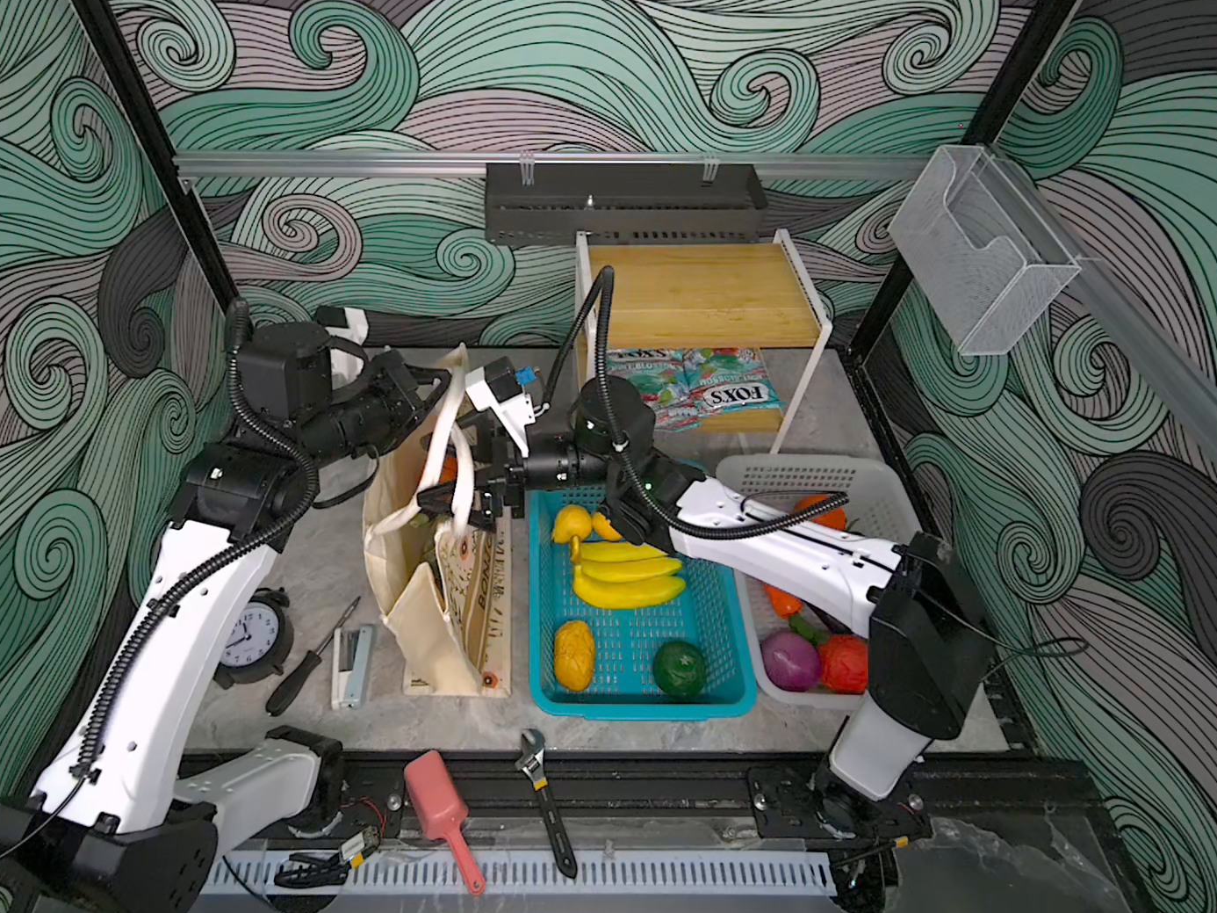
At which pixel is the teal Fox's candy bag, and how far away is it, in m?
(716, 380), 0.932 m
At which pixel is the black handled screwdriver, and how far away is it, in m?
(307, 666), 0.845 m
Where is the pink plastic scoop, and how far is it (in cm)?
(438, 801), 73.2 cm
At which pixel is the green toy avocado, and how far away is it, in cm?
(679, 667), 80.5 cm
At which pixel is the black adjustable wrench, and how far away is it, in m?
(531, 758), 0.775 m
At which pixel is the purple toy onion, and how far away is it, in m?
(791, 662), 0.797 m
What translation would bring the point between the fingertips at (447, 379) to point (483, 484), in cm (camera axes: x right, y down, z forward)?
4.5, 9.8, -10.2
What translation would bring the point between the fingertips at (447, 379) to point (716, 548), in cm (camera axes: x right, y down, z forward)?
24.9, 15.2, -12.0
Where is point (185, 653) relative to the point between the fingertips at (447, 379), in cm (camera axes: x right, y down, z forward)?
-13.2, 18.4, -27.0
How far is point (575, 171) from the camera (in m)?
0.96
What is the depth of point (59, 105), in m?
0.77
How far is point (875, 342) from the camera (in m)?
1.23
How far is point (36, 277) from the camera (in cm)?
72.9
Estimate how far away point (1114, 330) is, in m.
0.70
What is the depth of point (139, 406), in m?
0.93
